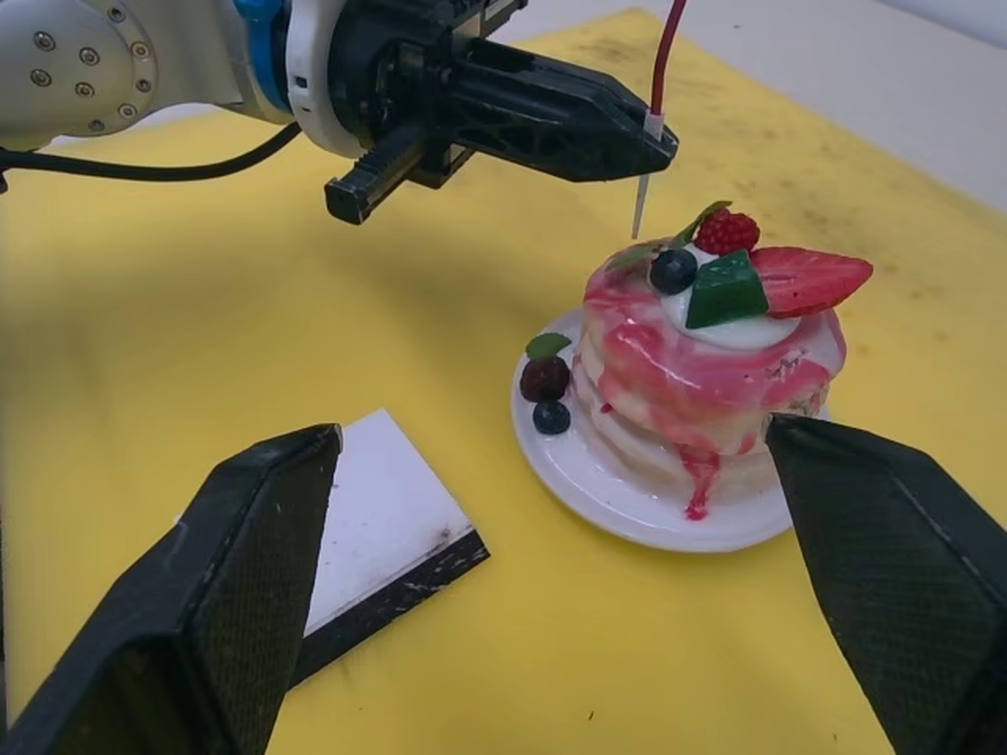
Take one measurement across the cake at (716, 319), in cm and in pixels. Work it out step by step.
Physical size ≈ 9.2 cm
Endpoints: (646, 486), (756, 227)
Size in the image = √((756 - 646)² + (486 - 227)²) = 281 px
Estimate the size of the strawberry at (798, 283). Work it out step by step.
Physical size ≈ 2.9 cm
Endpoints: (763, 283), (863, 283)
Size in the image = 863 - 763 = 100 px
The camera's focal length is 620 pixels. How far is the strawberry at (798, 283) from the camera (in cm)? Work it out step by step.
Distance from the camera = focal length × physical size / size in the image = 620 × 2.9 / 100 = 18.0 cm
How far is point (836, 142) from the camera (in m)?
0.419
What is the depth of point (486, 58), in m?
0.183
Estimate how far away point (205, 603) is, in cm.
5.8
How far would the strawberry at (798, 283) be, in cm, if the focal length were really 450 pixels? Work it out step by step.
Distance from the camera = focal length × physical size / size in the image = 450 × 2.9 / 100 = 13.1 cm
